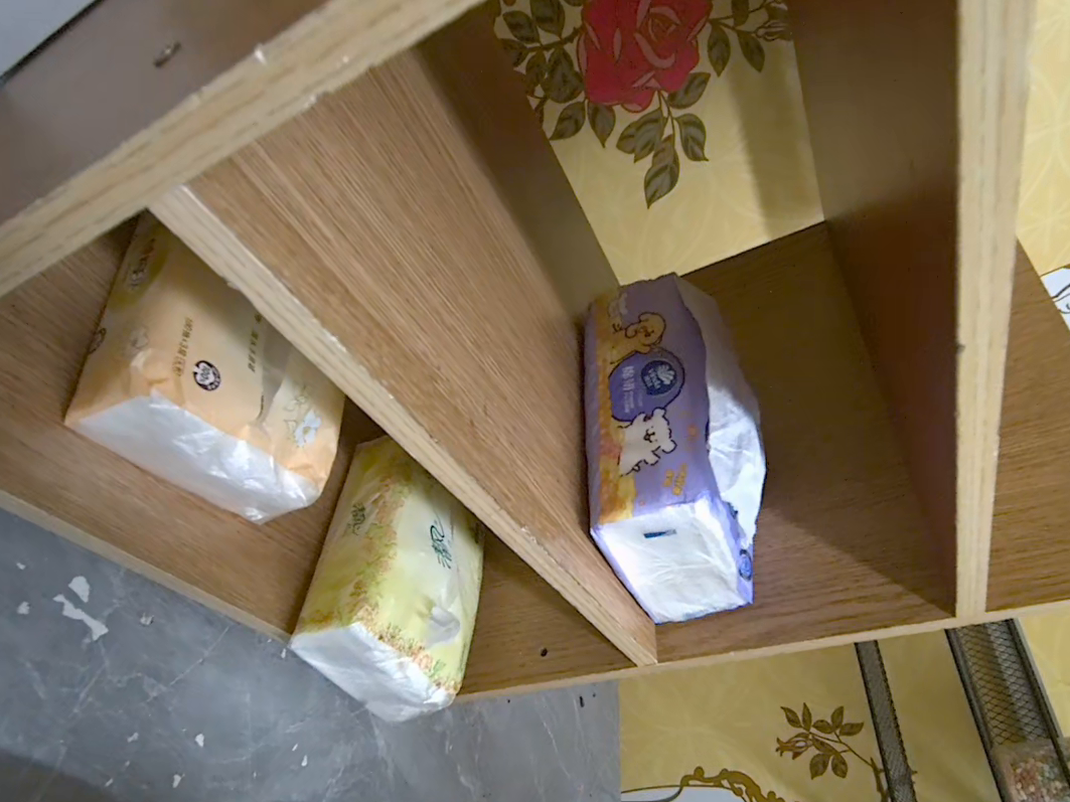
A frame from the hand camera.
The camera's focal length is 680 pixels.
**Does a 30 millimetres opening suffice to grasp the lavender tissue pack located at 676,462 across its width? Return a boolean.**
False

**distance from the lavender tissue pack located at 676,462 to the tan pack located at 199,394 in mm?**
191 millimetres.

